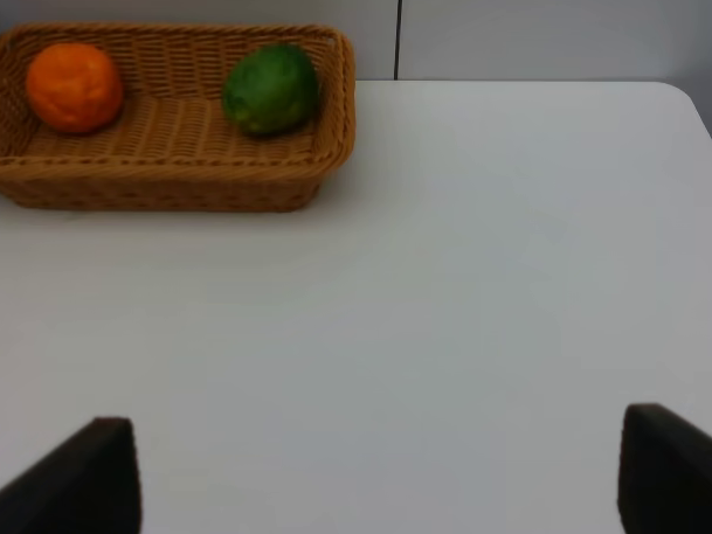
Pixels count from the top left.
I need to know: is the spot at column 147, row 279 over 29 cm from the camera?
A) No
B) Yes
B) Yes
Depth estimate for the spot at column 243, row 71, please.
A) 107 cm
B) 60 cm
B) 60 cm
the depth at the spot at column 519, row 245?
A) 55 cm
B) 28 cm
C) 14 cm
A) 55 cm
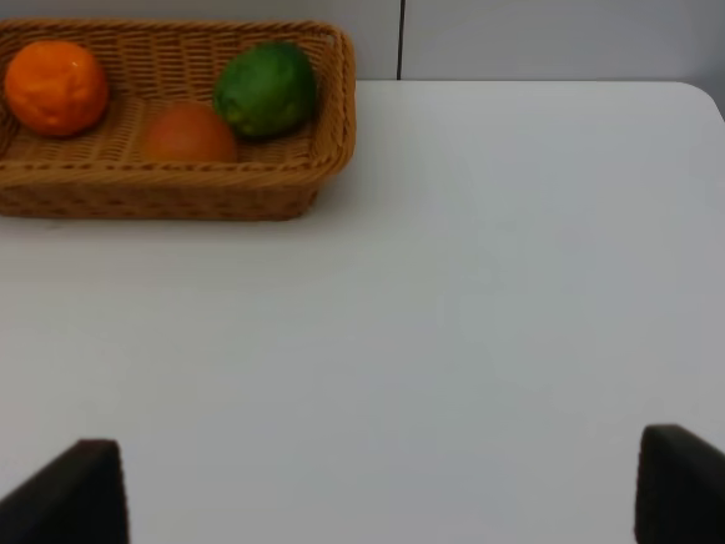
I need to know: is the spot at column 587, row 286 over 68 cm from the camera?
A) Yes
B) No
B) No
Depth estimate for the spot at column 195, row 330, please.
A) 50 cm
B) 86 cm
A) 50 cm
the depth at the spot at column 291, row 166?
A) 52 cm
B) 74 cm
A) 52 cm
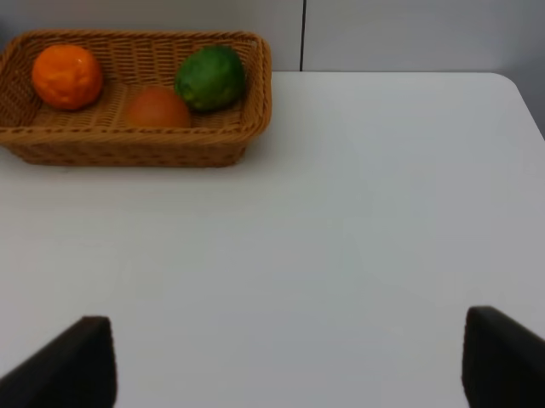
I need to know: is the spot at column 490, row 331 over 6 cm from the camera?
A) No
B) Yes
B) Yes
Depth estimate for the spot at column 526, row 87, please.
A) 42 cm
B) 75 cm
C) 133 cm
B) 75 cm
the depth at the spot at column 437, row 121?
A) 124 cm
B) 34 cm
C) 238 cm
D) 64 cm
D) 64 cm
